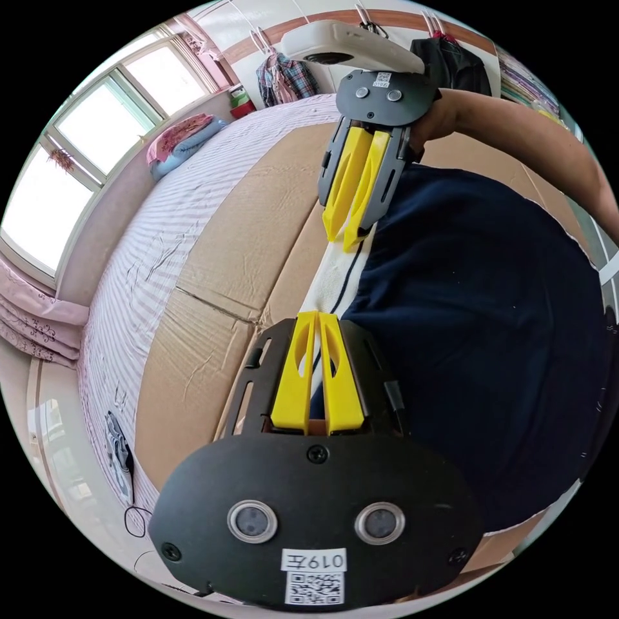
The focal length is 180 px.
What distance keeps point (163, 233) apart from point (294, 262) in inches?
33.68

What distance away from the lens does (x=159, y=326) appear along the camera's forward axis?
42.3 centimetres

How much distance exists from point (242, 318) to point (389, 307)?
0.262m

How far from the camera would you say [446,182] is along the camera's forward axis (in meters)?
0.272

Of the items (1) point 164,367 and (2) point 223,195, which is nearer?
(1) point 164,367

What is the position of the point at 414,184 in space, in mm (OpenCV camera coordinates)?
(213, -271, 287)

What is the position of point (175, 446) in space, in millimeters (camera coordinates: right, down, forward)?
(-340, 326, 298)

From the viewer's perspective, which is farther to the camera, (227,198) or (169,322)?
(227,198)

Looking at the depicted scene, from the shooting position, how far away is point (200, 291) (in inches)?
15.57

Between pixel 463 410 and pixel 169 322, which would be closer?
pixel 463 410

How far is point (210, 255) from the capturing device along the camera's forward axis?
1.392 feet

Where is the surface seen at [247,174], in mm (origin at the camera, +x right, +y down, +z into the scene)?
(-232, -503, 514)

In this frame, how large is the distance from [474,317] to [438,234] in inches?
6.08

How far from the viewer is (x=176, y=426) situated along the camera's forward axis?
0.312 meters

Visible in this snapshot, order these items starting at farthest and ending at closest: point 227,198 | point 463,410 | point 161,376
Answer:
1. point 227,198
2. point 161,376
3. point 463,410

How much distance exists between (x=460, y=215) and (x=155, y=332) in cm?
81.6

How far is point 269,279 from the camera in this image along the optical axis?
344mm

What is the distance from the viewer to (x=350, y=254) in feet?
0.927

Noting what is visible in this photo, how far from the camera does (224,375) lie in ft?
1.031

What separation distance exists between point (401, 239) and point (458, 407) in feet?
0.884

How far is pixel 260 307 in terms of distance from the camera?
0.332 meters

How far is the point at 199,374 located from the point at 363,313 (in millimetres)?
349

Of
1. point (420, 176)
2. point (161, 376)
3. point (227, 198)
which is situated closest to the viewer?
point (420, 176)
